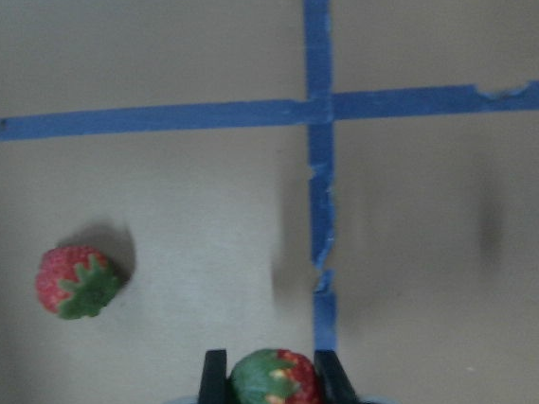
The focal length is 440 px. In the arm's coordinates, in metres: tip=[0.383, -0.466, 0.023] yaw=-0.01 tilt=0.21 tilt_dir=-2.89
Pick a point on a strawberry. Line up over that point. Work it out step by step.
Strawberry: at (275, 398)
Where the gripper would land: (270, 378)
Error right in the picture ≈ 0.006 m
Error up in the picture ≈ 0.012 m (measured in the arm's xy plane; from this camera angle, the point appears below the landing spot)
Picture right, in the arm's axes = (cos(yaw), sin(yaw)) = (cos(-0.01), sin(-0.01)) = (1.000, -0.010)
Picture up, in the arm's axes = (-sin(yaw), cos(yaw)) = (0.010, 1.000)
Move = error right · picture right + error up · picture up = 0.006 · (1.000, -0.010) + 0.012 · (0.010, 1.000) = (0.006, 0.012) m
New position = tip + move = (0.383, -0.466) + (0.006, 0.012) = (0.389, -0.454) m
Distance to move = √(0.006² + 0.012²) = 0.013 m
Lined up already (within 0.02 m)? 0.013 < 0.02, so yes
